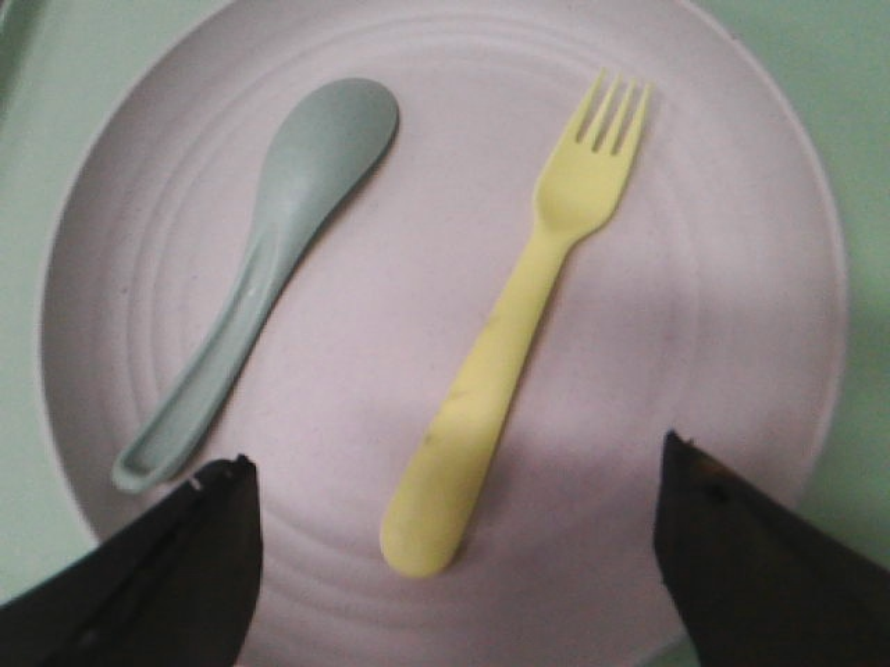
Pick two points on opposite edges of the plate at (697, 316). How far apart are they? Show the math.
Physical span: about 21.7 cm
Edge pixels: (42, 334), (843, 331)
Span in pixels = sqrt((843 - 42)^2 + (334 - 331)^2) = 801 px
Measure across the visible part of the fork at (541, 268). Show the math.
Physical span: about 16.4 cm
Edge pixels: (400, 573), (627, 85)
Span in pixels = sqrt((627 - 400)^2 + (573 - 85)^2) = 538 px
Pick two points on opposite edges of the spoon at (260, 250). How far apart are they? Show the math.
Physical span: about 14.8 cm
Edge pixels: (113, 481), (370, 81)
Span in pixels = sqrt((370 - 113)^2 + (481 - 81)^2) = 475 px
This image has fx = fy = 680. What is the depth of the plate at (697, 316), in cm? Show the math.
Distance from the camera = focal length * physical span / span in pixels = 680 * 21.7 / 801 = 18.4 cm
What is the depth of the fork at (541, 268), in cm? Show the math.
Distance from the camera = focal length * physical span / span in pixels = 680 * 16.4 / 538 = 20.7 cm
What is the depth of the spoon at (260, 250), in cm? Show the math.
Distance from the camera = focal length * physical span / span in pixels = 680 * 14.8 / 475 = 21.2 cm
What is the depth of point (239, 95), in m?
0.234
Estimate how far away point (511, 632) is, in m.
0.175
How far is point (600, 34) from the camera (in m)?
0.220
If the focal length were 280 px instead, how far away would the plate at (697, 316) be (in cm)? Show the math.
Distance from the camera = focal length * physical span / span in pixels = 280 * 21.7 / 801 = 7.6 cm
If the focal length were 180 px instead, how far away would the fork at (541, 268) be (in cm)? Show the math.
Distance from the camera = focal length * physical span / span in pixels = 180 * 16.4 / 538 = 5.5 cm
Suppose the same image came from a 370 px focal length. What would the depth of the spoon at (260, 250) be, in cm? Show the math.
Distance from the camera = focal length * physical span / span in pixels = 370 * 14.8 / 475 = 11.5 cm
